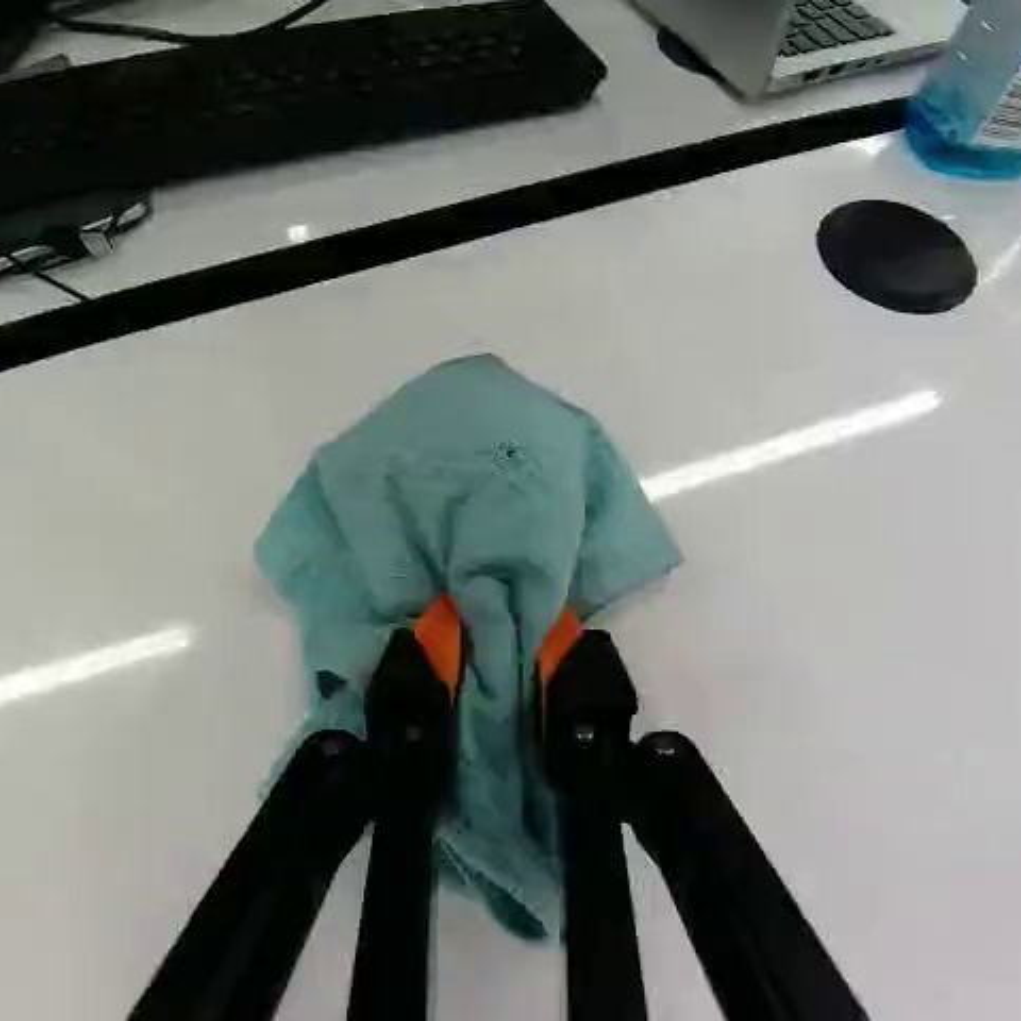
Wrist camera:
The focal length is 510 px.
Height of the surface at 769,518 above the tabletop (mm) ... 0
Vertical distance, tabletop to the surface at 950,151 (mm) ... 15
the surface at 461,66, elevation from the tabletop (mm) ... 31
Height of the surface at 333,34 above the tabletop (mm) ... 30
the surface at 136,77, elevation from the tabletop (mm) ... 31
